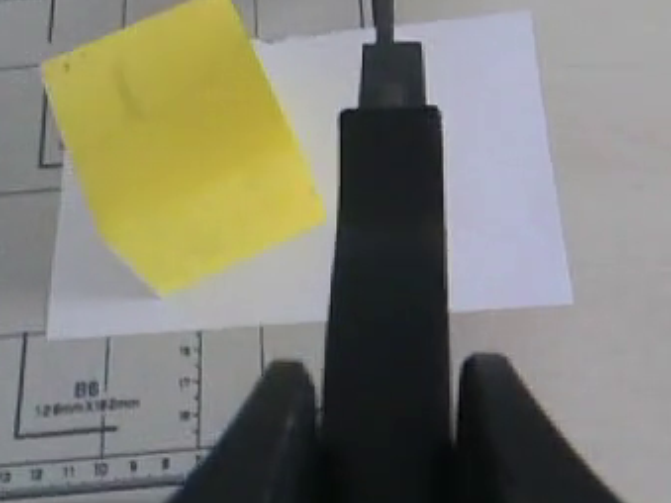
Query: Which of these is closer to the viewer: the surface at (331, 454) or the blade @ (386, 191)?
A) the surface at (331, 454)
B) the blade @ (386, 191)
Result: A
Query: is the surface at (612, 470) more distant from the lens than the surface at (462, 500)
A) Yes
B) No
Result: A
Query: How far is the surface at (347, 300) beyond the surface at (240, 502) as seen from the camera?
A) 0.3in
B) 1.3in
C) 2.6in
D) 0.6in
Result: B
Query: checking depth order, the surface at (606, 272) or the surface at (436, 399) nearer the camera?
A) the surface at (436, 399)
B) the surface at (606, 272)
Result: A
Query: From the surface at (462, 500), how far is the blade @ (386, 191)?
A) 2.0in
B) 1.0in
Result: A
